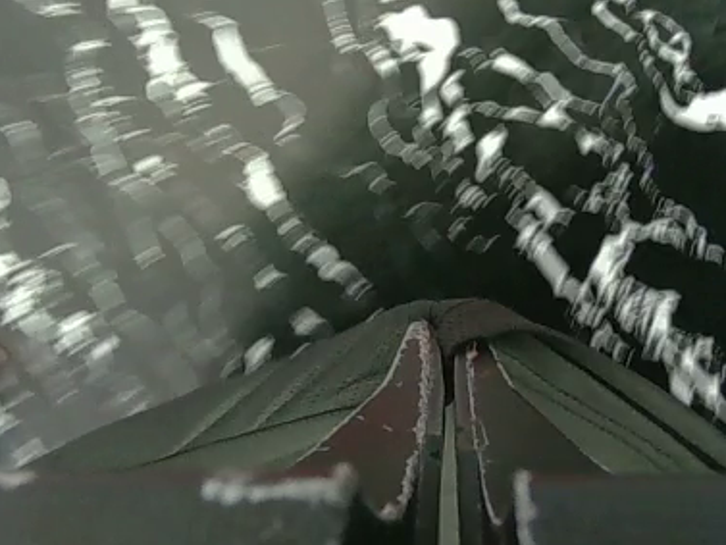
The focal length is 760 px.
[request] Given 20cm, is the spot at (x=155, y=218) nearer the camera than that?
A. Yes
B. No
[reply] B.
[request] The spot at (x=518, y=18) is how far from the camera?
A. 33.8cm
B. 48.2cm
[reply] A.
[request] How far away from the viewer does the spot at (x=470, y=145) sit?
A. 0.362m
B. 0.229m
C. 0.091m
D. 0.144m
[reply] A.
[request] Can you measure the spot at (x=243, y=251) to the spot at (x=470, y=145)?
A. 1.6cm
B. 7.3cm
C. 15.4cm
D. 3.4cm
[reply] C.
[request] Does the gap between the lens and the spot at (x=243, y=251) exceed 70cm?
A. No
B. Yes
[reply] A.
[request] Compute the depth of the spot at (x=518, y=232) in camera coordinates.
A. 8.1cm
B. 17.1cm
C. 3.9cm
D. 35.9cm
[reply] D.
